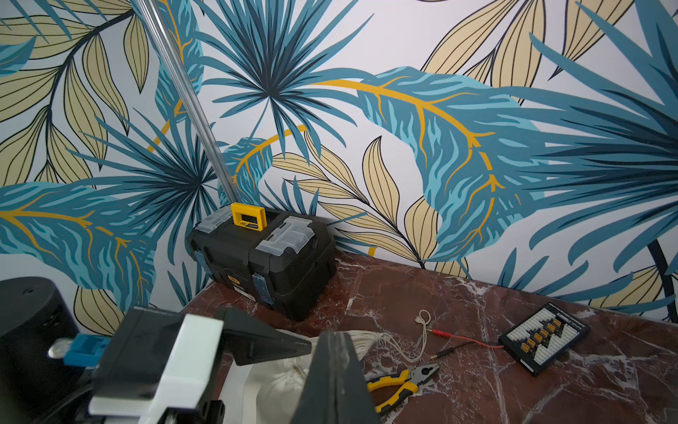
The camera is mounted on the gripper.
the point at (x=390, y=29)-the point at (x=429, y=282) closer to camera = the point at (x=390, y=29)
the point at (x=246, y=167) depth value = 31.2 inches
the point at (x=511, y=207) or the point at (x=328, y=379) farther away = the point at (x=511, y=207)
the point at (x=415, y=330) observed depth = 20.2 inches
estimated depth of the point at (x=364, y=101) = 20.3 inches
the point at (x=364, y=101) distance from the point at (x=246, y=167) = 18.1 inches
